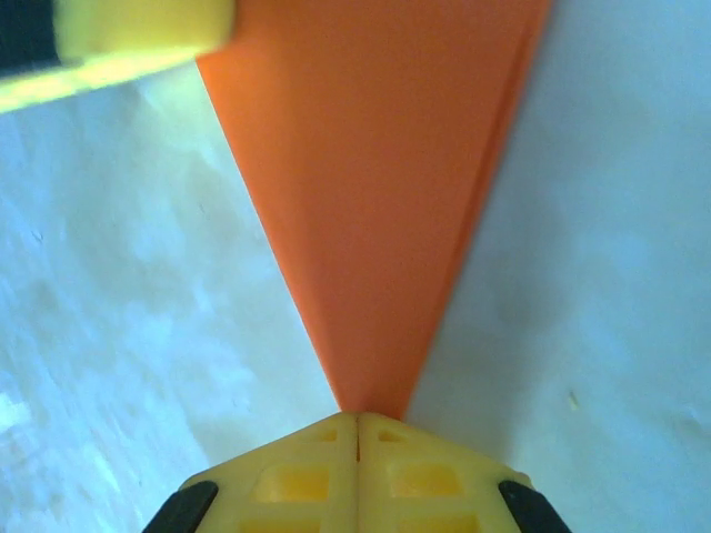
- camera range to the point at (298, 343) (centimetres): 10
- the point at (283, 300) vs the point at (537, 160) depth delta (centimetres): 3
- the paper near (378, 167) depth value (centimetres): 8
- the point at (362, 102) observed depth (centimetres): 8
- Euclidean the paper near (378, 167)–the point at (283, 300) (centimetres): 4
- closer to camera (the point at (46, 208) vs the point at (634, 73)): point at (634, 73)
- straight-line distance the point at (537, 160) to the point at (578, 294) (centimetres): 2
- viewer distance to the point at (578, 294) (centimetres): 7
